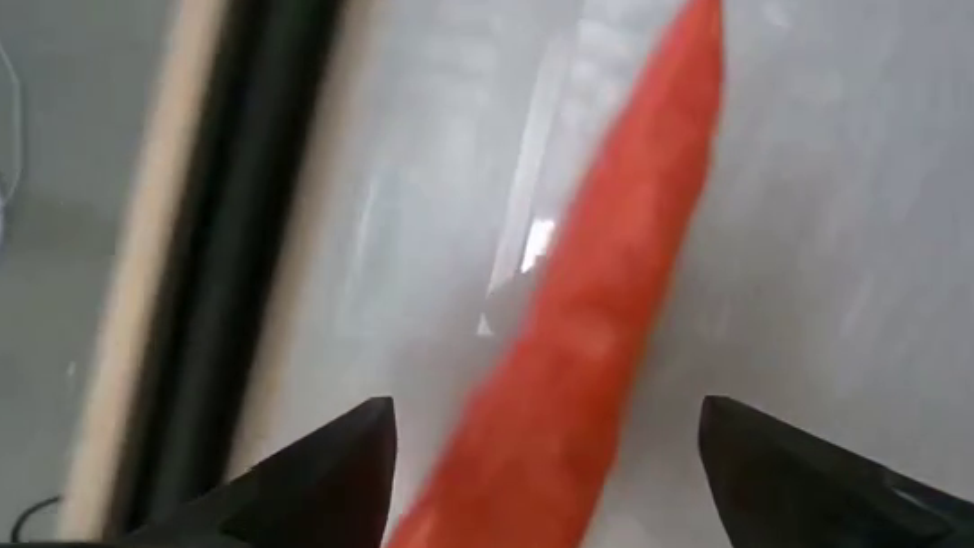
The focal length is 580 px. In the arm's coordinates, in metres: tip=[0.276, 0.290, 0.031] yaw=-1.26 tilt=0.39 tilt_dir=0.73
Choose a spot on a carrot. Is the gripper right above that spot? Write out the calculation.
Carrot: at (579, 338)
Spot straight below the gripper: (549, 423)
Offset right in the image ≈ 0.006 m
Offset up in the image ≈ 0.016 m
Image right, in the arm's axes = (cos(yaw), sin(yaw)) = (cos(-1.26), sin(-1.26)) = (0.306, -0.952)
Image up, in the arm's axes = (-sin(yaw), cos(yaw)) = (0.952, 0.306)
Move = offset right × image right + offset up × image up = 0.006 × (0.306, -0.952) + 0.016 × (0.952, 0.306) = (0.017, -0.001) m
New position = tip + move = (0.276, 0.290) + (0.017, -0.001) = (0.293, 0.289) m
Length of the move = √(0.017² + (-0.001)²) = 0.017 m
Lined up (within 0.02 m)? 0.017 < 0.02, so yes
